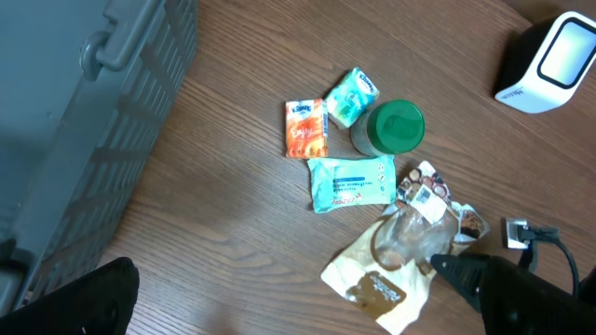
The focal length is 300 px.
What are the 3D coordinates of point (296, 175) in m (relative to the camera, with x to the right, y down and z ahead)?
(-0.004, 0.010, 0.423)

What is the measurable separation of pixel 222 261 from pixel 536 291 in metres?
0.387

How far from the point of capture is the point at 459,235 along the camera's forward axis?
0.466 m

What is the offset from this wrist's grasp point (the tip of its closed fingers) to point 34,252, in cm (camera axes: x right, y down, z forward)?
(-13.9, 1.1, 6.3)

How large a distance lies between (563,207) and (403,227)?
1.024 ft

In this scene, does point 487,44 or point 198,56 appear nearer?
point 198,56

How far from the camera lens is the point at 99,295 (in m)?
0.077

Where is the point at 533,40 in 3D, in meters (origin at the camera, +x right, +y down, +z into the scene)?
(0.348, -0.190, 0.445)

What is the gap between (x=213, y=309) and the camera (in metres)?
0.402

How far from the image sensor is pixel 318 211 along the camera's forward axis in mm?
425

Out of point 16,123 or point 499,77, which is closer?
point 16,123

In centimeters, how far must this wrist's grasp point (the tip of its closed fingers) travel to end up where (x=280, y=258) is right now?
33.8

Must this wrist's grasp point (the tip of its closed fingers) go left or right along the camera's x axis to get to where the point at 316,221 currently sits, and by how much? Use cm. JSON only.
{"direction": "right", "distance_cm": 2.5}

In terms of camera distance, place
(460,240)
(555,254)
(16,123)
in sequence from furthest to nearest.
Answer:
(555,254) > (460,240) > (16,123)

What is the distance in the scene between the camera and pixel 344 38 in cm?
43.6

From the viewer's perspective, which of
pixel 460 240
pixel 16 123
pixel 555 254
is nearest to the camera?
pixel 16 123

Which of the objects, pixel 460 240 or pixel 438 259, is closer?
pixel 438 259

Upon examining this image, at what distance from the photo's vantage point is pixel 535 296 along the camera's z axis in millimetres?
61

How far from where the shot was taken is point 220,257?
403mm

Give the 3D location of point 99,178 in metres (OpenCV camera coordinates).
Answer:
(-0.137, 0.007, 0.205)

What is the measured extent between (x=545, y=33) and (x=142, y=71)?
0.523 m

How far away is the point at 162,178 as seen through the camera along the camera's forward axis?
387 millimetres

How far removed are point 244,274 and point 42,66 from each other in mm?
353

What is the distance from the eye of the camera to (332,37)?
17.02 inches

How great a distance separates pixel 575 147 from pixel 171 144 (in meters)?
0.667

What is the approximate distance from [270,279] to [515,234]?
1.078 ft

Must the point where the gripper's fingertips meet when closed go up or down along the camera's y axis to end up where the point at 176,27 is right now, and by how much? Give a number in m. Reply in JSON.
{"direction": "up", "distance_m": 0.142}
